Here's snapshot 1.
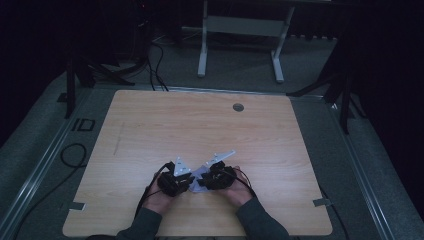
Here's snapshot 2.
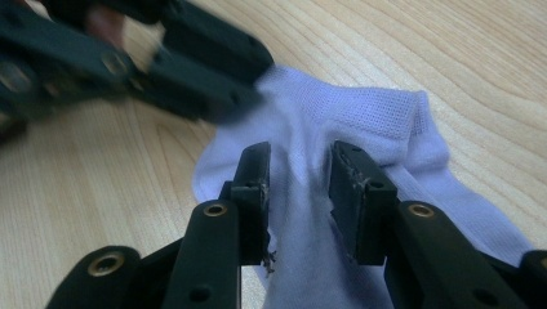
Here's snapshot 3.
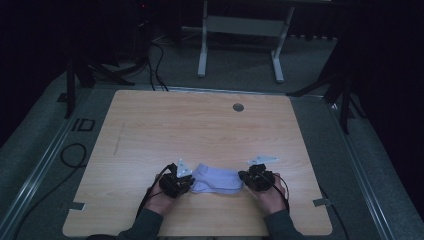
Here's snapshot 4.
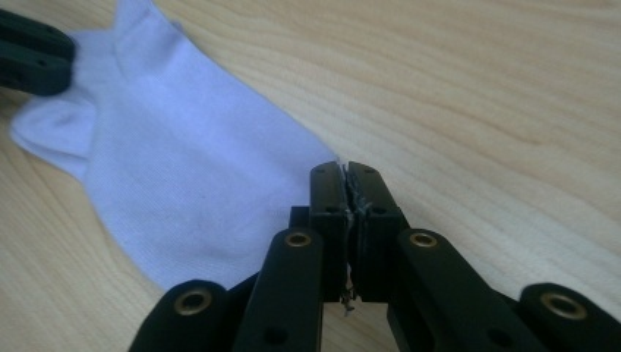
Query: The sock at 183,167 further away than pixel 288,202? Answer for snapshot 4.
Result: Yes.
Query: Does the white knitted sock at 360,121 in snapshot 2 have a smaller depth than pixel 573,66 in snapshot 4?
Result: Yes.
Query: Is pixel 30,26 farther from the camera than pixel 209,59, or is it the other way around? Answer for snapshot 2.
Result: pixel 209,59
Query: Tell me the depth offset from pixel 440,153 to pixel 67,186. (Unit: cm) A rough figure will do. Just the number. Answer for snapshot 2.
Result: 5
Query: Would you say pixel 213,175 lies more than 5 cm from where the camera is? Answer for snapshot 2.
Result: Yes.
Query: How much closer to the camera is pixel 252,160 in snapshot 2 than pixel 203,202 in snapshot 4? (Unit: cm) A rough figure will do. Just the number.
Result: 5
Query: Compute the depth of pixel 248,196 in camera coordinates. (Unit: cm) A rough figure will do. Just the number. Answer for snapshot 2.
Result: 7
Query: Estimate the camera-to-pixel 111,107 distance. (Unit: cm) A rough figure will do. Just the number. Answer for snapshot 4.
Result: 16
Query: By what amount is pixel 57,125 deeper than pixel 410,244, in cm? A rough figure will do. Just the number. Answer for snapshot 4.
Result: 9
